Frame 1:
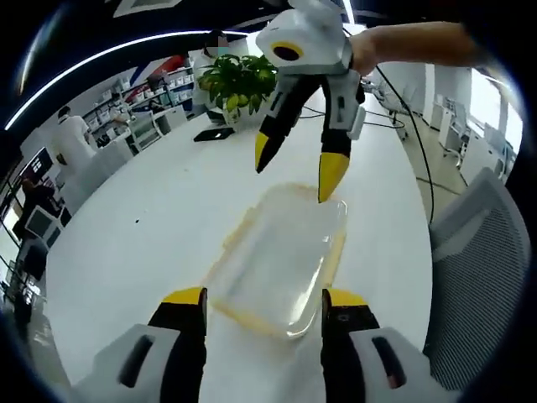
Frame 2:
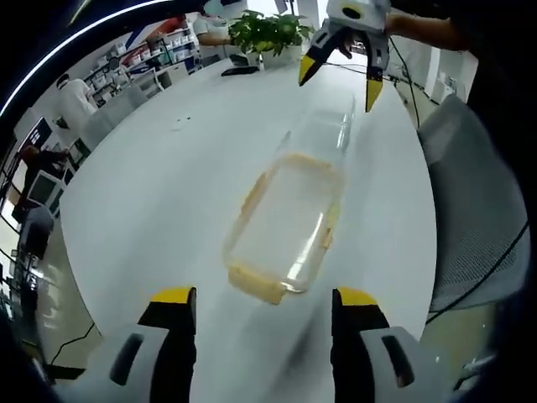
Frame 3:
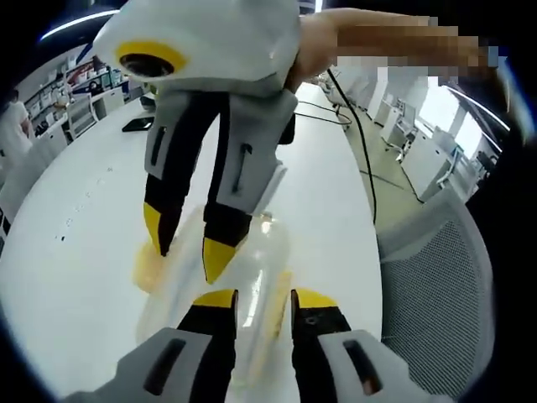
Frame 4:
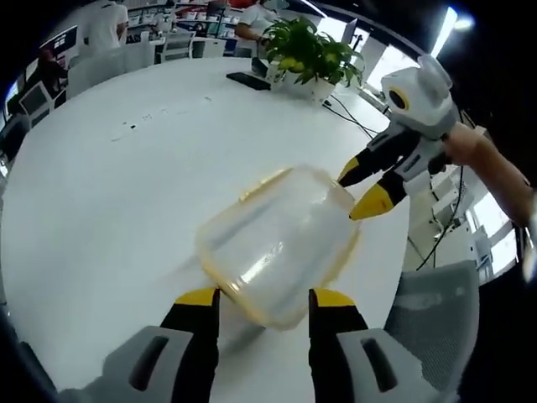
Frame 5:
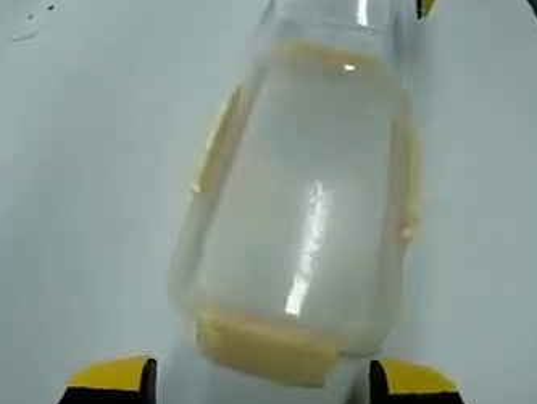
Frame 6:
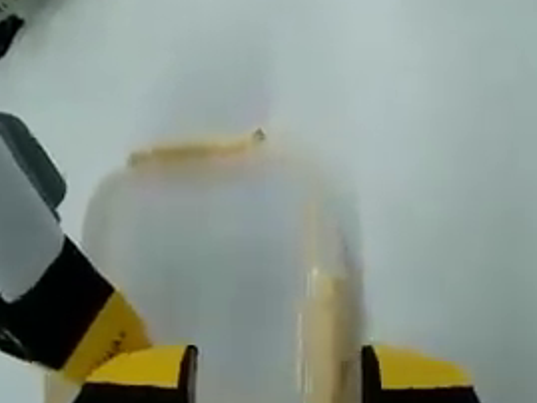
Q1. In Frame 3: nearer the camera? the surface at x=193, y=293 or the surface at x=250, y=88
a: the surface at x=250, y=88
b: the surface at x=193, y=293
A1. a

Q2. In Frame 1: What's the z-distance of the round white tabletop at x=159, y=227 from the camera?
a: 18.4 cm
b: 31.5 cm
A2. b

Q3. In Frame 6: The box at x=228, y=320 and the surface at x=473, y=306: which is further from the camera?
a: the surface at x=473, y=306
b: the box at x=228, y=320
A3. b

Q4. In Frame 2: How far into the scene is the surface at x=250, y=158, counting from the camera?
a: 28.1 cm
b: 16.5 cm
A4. a

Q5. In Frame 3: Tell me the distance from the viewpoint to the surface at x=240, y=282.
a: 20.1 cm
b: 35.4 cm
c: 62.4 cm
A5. a

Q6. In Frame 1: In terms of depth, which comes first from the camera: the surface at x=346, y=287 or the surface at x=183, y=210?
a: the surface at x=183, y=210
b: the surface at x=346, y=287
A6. b

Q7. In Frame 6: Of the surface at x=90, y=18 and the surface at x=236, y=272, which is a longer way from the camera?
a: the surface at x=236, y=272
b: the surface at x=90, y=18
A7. b

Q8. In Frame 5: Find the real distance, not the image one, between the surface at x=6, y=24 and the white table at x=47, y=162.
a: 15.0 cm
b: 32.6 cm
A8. b

